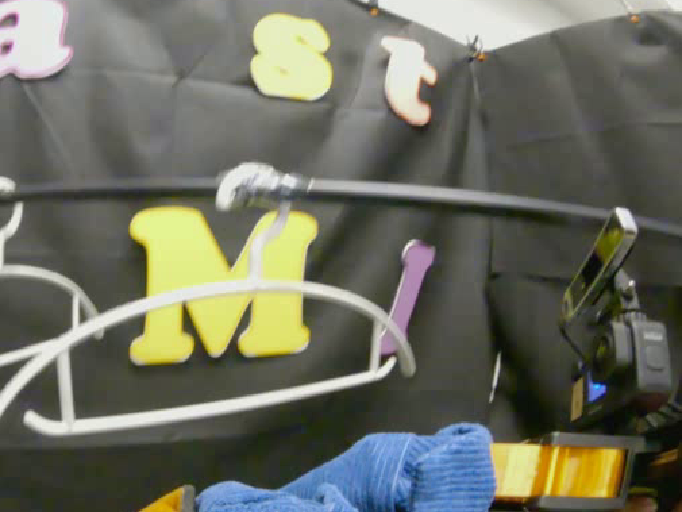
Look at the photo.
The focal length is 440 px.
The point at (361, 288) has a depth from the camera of 86.3 centimetres.
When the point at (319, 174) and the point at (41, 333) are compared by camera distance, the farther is the point at (319, 174).
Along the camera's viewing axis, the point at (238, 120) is 74.9 centimetres out.
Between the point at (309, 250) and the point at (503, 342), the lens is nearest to the point at (309, 250).
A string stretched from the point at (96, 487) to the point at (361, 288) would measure 64.8 centimetres.
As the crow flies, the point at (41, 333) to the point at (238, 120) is 54.2 centimetres.
